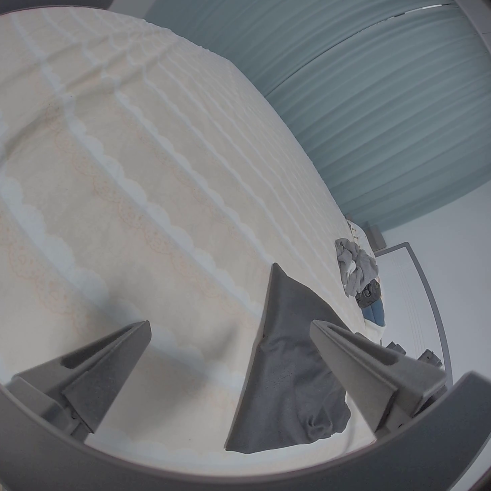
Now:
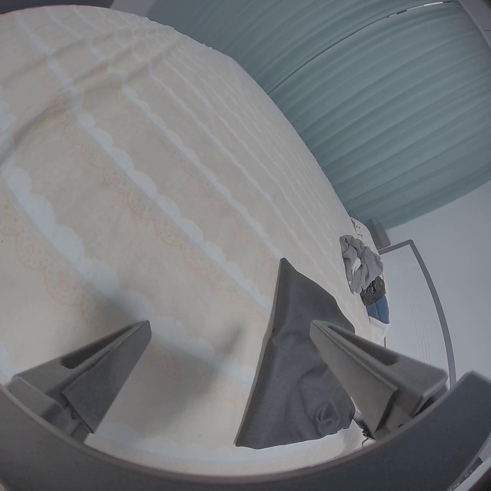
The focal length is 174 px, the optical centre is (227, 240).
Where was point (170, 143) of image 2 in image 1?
[162, 149]
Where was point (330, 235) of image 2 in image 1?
[324, 238]
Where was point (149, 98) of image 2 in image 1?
[142, 103]
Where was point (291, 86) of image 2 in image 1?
[289, 88]
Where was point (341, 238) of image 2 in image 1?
[336, 242]
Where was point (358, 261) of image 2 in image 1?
[354, 265]
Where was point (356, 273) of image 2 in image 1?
[351, 276]
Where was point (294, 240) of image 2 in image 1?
[287, 244]
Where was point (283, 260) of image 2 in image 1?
[275, 266]
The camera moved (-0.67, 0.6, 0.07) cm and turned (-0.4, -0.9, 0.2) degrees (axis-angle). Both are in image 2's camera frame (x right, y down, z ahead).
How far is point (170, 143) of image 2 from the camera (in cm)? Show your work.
Same point in image 1: (162, 149)
Lens distortion: too large to triangulate
Estimated depth ≈ 17.5 cm
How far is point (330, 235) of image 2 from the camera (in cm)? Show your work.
Same point in image 1: (324, 238)
Lens distortion: too large to triangulate
Estimated depth ≈ 49.4 cm
